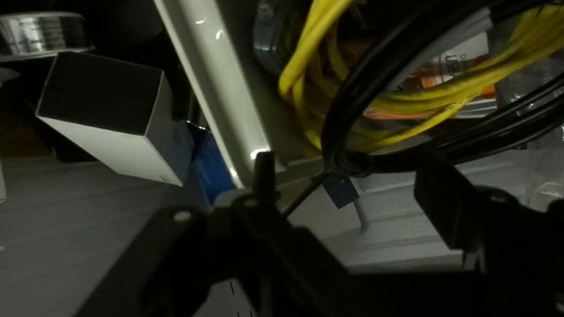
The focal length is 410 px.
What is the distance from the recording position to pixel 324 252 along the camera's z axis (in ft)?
0.30

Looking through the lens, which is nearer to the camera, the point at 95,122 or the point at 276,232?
the point at 276,232

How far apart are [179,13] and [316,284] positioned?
10.8 cm

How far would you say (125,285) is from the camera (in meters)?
0.09

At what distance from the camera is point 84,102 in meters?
0.24

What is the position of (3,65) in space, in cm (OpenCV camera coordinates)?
(-16.2, -5.4, 24.0)

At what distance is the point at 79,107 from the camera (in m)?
0.24

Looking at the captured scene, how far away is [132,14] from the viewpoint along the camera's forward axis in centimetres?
27.0

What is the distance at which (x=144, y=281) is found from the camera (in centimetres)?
8.7

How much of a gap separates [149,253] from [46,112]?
0.595 feet

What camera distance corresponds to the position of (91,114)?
24.1cm

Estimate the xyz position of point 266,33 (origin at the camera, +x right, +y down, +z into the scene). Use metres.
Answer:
(-0.006, -0.045, 0.147)

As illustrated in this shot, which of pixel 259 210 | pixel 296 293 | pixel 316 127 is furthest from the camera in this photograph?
pixel 316 127

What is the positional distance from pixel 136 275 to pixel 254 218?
0.113 feet

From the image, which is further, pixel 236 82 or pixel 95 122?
pixel 95 122

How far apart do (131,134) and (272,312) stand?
0.17m

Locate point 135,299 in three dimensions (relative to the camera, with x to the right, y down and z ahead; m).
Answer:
(-0.030, 0.029, 0.082)

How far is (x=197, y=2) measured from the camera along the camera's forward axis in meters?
0.14

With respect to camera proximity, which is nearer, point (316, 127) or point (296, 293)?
point (296, 293)

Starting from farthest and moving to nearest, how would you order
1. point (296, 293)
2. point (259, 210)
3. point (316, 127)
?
point (316, 127) > point (259, 210) > point (296, 293)

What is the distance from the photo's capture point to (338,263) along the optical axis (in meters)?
0.09

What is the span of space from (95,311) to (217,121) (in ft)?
0.28

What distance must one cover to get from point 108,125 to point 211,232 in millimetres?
157
